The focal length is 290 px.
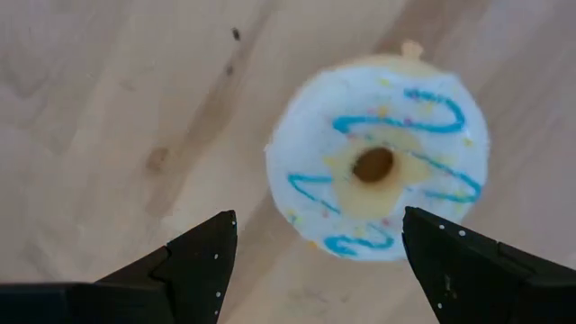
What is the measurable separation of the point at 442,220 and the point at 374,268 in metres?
0.08

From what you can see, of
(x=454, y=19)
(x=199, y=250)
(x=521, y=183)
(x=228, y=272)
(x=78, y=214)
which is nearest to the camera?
(x=199, y=250)

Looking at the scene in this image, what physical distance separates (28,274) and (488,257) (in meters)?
0.24

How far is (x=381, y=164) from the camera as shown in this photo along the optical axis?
12.9 centimetres

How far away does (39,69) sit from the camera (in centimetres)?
13.5

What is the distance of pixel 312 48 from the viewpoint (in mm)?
123

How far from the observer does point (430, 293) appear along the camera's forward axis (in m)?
0.09

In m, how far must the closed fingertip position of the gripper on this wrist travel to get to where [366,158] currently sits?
0.04

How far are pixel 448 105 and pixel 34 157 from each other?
198 millimetres

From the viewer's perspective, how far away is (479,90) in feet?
0.40

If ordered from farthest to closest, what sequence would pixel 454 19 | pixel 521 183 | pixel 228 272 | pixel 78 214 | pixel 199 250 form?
pixel 78 214
pixel 521 183
pixel 454 19
pixel 228 272
pixel 199 250

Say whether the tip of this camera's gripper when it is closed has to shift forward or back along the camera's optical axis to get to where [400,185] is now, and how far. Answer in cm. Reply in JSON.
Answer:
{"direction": "forward", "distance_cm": 1.9}

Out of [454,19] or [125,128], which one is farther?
[125,128]

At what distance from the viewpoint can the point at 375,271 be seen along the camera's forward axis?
15.9 cm

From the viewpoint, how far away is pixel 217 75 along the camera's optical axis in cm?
13.0

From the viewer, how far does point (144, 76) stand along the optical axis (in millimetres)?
133

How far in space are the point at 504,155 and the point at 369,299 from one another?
0.10m

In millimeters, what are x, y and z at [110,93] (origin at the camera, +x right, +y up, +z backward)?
(-85, 34, -137)

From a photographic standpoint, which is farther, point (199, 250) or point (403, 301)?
point (403, 301)

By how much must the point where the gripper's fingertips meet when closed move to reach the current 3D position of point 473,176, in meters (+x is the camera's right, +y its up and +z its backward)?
(0.063, 0.014, -0.005)

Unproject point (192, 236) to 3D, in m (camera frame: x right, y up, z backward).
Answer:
(-0.027, -0.020, -0.080)

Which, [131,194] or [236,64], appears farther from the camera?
[131,194]

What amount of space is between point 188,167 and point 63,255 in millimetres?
104

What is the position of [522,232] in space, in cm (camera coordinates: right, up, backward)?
(11.6, -3.4, -14.4)

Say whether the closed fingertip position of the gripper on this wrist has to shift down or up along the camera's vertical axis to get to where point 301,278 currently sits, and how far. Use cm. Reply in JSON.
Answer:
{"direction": "down", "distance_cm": 4.5}

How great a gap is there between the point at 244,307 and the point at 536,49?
0.19 m

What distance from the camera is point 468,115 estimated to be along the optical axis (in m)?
0.11
